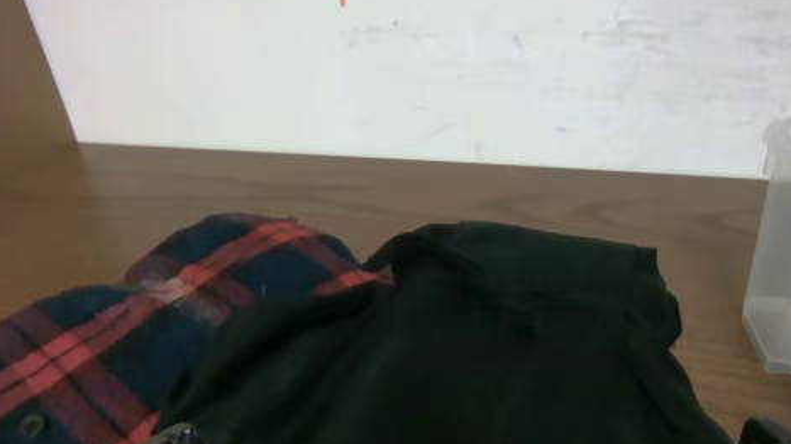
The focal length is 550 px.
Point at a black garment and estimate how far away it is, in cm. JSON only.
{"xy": [454, 417], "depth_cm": 25.9}
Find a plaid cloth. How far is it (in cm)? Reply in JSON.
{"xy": [41, 390], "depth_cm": 25.4}
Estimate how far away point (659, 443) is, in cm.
25.2
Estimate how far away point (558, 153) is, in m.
0.59
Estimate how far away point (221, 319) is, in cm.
29.7
